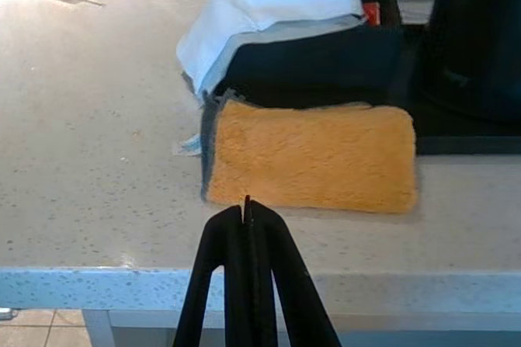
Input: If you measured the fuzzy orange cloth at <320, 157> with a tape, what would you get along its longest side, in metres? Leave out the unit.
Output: 0.135
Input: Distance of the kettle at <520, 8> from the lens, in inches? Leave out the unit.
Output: 14.0
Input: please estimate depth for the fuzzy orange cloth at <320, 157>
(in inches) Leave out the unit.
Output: 13.3
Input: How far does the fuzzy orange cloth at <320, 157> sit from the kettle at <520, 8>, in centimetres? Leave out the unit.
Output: 18.8
